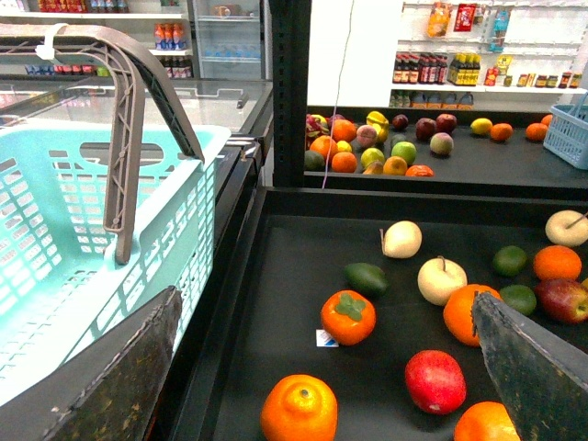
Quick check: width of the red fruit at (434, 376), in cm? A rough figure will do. Around 7cm
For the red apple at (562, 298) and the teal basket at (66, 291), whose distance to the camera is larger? The red apple
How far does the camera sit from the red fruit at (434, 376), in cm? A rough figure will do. Around 48cm
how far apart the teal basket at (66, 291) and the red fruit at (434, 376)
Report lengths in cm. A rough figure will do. Around 49cm
